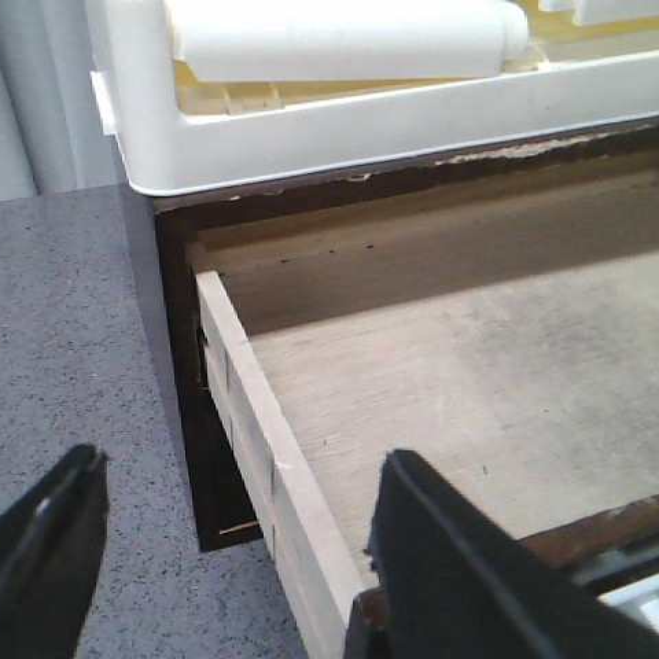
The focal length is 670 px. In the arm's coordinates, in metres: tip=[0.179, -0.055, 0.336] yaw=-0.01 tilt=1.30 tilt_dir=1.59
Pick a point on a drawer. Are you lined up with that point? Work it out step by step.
Drawer: at (461, 371)
Going straight down, the gripper lands: below the picture
Offset right in the picture: about 0.092 m
Offset up in the picture: about 0.153 m
Picture right, in the arm's axes = (cos(yaw), sin(yaw)) = (cos(-0.01), sin(-0.01)) = (1.000, -0.010)
Picture up, in the arm's axes = (-sin(yaw), cos(yaw)) = (0.010, 1.000)
Move = offset right * picture right + offset up * picture up = 0.092 * (1.000, -0.010) + 0.153 * (0.010, 1.000) = (0.094, 0.152) m
Target = tip + move = (0.179, -0.055) + (0.094, 0.152) = (0.273, 0.097) m
Distance to move = sqrt(0.094^2 + 0.152^2) = 0.179 m
Lined up (within 0.02 m)? 0.179 >= 0.02, so no
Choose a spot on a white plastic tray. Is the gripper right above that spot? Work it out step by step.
White plastic tray: at (352, 96)
Going straight down, the gripper lands: below the picture
Offset right in the picture: about 0.044 m
Offset up in the picture: about 0.186 m
Picture right, in the arm's axes = (cos(yaw), sin(yaw)) = (cos(-0.01), sin(-0.01)) = (1.000, -0.010)
Picture up, in the arm's axes = (-sin(yaw), cos(yaw)) = (0.010, 1.000)
Move = offset right * picture right + offset up * picture up = 0.044 * (1.000, -0.010) + 0.186 * (0.010, 1.000) = (0.046, 0.186) m
Target = tip + move = (0.179, -0.055) + (0.046, 0.186) = (0.225, 0.131) m
Distance to move = sqrt(0.046^2 + 0.186^2) = 0.192 m
Lined up (within 0.02 m)? 0.192 >= 0.02, so no
